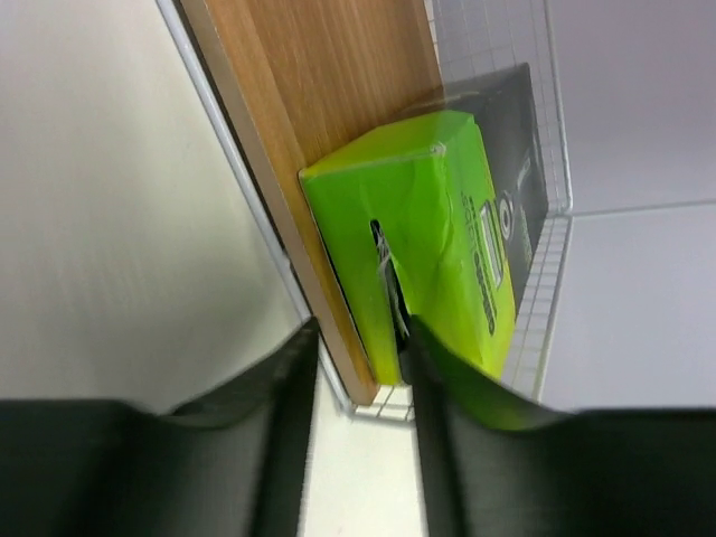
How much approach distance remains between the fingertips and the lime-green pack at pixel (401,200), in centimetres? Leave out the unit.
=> 2.7
